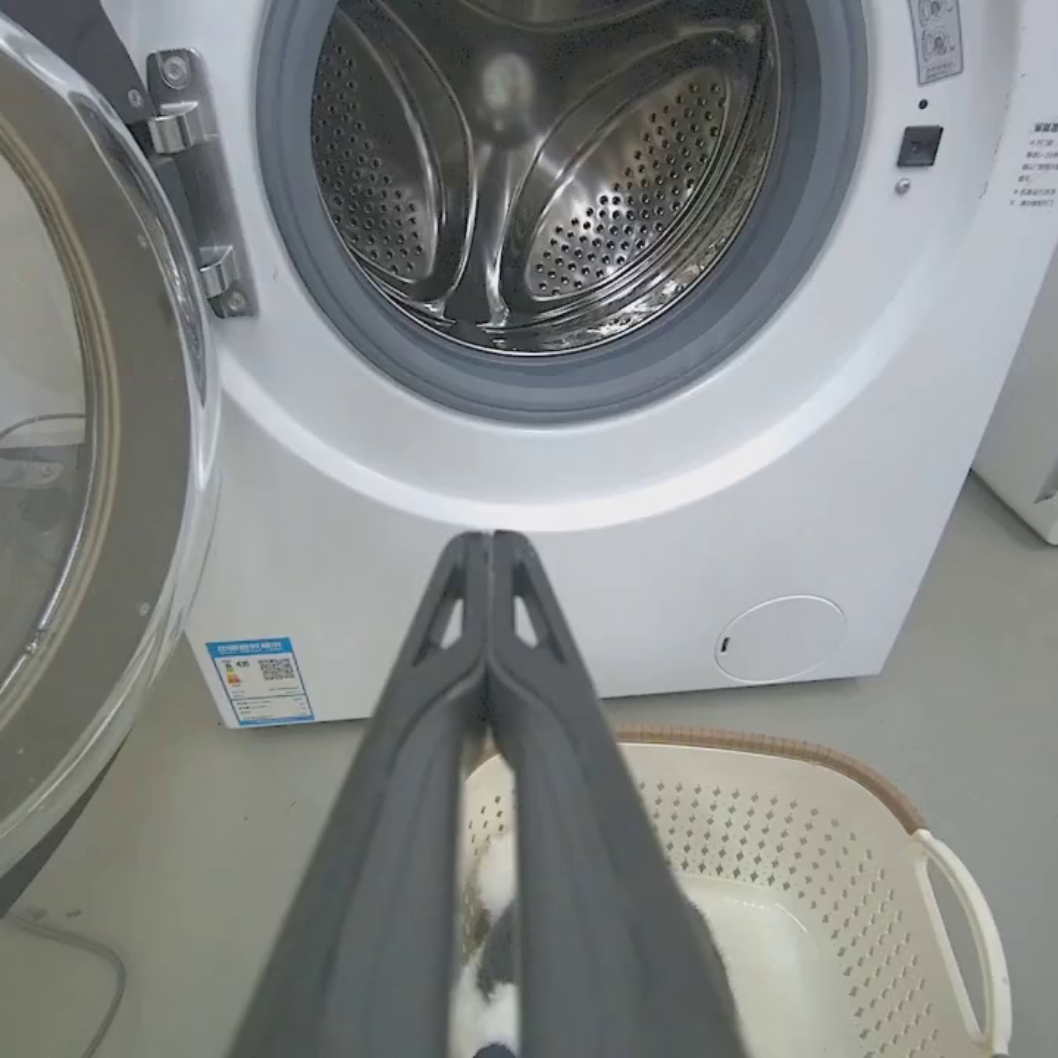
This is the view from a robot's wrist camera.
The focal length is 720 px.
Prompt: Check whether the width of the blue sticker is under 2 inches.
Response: No.

